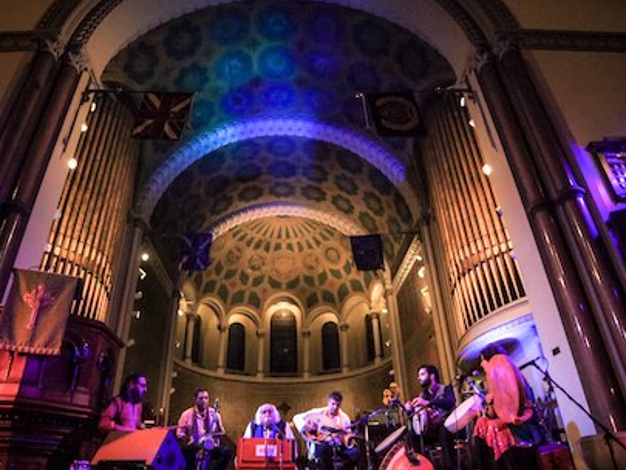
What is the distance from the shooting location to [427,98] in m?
12.6

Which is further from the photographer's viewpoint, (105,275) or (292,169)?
(292,169)

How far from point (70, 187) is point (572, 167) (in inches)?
381

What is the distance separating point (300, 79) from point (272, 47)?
1.34m

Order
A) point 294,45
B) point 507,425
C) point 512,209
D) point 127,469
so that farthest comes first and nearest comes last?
point 294,45, point 512,209, point 507,425, point 127,469

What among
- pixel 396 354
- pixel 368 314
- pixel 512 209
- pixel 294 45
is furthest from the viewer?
pixel 368 314

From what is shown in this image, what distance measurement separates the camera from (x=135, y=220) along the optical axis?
1210 cm

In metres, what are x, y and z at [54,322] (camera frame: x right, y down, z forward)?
(-2.56, 0.86, 4.10)

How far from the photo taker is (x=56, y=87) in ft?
23.4

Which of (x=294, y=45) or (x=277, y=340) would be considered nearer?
(x=294, y=45)

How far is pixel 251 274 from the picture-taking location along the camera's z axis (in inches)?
868

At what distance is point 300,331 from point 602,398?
17690mm

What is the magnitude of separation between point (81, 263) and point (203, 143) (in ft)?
19.7

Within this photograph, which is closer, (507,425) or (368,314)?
(507,425)

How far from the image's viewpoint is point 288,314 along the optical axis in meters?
22.5

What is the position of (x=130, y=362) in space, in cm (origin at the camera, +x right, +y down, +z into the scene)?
(-497, 346, 1138)

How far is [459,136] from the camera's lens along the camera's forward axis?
11.3 m

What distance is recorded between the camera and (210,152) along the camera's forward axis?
14.8 metres

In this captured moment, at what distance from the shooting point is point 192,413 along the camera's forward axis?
6654 mm

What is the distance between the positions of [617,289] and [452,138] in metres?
6.92

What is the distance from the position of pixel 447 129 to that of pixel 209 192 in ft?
29.0

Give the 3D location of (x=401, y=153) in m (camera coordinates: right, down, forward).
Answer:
(2.81, -2.63, 13.95)

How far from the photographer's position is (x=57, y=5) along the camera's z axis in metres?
7.92
